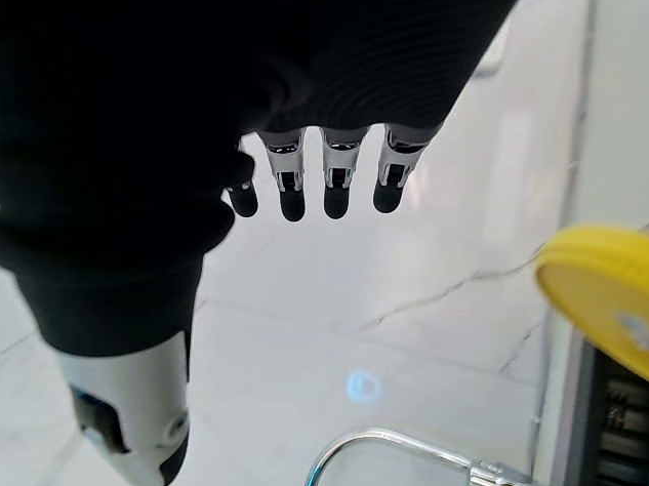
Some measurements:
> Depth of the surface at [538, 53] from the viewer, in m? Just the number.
0.633
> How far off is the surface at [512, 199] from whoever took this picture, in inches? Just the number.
23.2
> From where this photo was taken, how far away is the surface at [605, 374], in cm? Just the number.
36.0
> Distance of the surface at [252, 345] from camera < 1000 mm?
Yes.
